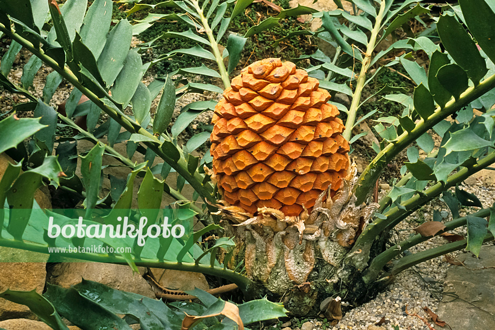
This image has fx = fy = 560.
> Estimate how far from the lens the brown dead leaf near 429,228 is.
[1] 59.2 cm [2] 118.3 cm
[2] 118.3 cm
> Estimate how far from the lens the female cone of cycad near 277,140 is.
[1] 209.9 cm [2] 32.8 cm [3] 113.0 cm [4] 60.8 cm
[3] 113.0 cm
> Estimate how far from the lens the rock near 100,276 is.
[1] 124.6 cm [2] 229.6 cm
[1] 124.6 cm
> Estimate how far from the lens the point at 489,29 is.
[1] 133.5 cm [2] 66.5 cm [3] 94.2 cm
[3] 94.2 cm
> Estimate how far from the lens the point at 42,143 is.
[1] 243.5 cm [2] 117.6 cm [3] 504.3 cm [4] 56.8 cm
[2] 117.6 cm
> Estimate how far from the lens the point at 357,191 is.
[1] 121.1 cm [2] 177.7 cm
[1] 121.1 cm
